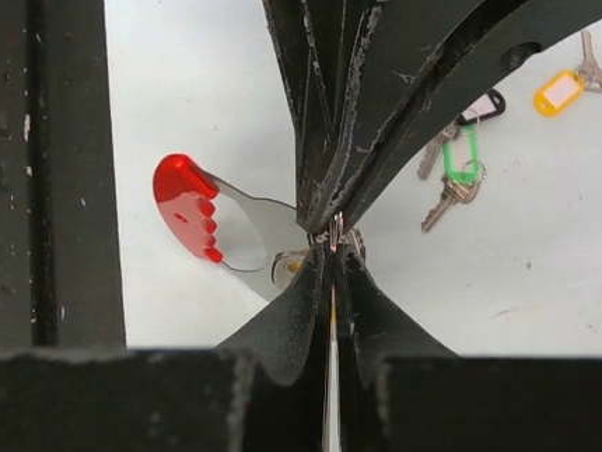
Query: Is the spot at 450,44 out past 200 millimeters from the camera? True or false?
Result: false
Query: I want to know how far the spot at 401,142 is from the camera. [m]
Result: 0.130 meters.
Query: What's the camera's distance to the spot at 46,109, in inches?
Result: Approximately 12.2 inches.
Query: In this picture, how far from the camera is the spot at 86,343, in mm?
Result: It's 292 millimeters away.
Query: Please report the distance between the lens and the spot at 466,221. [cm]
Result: The depth is 34.7 centimeters.
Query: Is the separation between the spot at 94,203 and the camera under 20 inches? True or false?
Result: true
